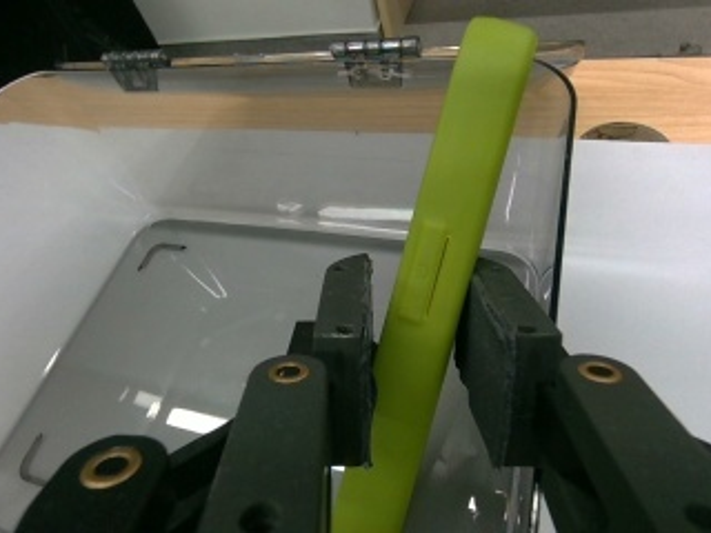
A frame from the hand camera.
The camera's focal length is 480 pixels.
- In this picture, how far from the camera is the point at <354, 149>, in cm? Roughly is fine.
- Around 28 centimetres.
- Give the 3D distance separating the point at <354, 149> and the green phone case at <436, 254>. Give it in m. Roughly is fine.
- I'd say 0.20 metres.
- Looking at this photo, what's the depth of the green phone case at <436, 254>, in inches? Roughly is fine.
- About 4 inches.
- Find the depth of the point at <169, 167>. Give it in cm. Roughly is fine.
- Looks like 30 centimetres.
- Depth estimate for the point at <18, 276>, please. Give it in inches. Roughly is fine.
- It's roughly 9 inches from the lens.
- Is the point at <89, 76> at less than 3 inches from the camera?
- No.
